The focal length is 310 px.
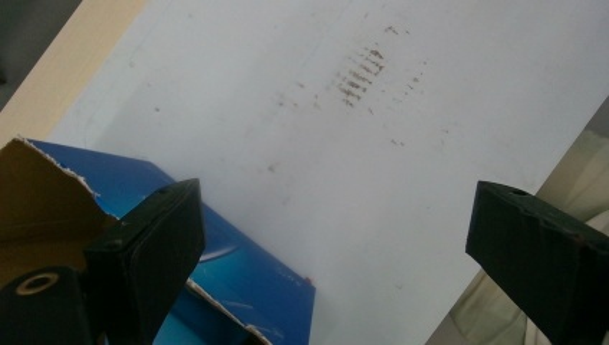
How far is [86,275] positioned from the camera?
0.202 feet

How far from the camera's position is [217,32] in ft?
1.242

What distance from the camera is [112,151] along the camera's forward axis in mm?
380

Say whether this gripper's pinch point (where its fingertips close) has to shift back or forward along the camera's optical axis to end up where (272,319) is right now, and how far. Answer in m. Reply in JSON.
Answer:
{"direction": "forward", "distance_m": 0.106}

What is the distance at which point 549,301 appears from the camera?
69 millimetres

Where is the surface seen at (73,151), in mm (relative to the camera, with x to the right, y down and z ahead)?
(-189, -18, 254)

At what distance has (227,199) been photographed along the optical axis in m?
0.370

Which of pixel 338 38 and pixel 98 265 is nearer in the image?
pixel 98 265

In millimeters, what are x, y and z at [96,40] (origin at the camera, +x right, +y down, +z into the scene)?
(-263, -167, 391)

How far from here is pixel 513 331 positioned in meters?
0.437

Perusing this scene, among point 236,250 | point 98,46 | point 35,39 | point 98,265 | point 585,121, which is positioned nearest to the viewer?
point 98,265

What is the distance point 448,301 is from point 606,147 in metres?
0.368

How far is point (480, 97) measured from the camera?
358mm

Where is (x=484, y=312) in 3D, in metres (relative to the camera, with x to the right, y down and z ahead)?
(0.265, 0.205, 0.454)

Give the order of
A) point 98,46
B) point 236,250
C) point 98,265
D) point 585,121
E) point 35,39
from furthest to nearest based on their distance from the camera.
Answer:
point 35,39, point 98,46, point 585,121, point 236,250, point 98,265

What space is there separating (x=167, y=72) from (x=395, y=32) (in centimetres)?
27.9

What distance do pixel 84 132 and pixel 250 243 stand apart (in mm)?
252

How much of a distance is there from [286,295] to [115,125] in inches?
11.53

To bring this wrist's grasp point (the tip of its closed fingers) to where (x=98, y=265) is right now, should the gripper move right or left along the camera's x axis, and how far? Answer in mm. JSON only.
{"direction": "left", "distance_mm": 50}

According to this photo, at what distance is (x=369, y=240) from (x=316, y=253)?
0.207 ft

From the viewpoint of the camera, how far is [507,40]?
1.175 feet

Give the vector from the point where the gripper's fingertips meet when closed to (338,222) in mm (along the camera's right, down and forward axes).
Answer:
(30, 49, 248)

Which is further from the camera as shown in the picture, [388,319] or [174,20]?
[174,20]

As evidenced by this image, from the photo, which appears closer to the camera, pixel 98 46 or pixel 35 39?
pixel 98 46

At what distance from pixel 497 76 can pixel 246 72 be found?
0.294 meters

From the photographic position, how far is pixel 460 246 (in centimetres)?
35.4

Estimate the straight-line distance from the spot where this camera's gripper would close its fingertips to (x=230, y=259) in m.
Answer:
0.185
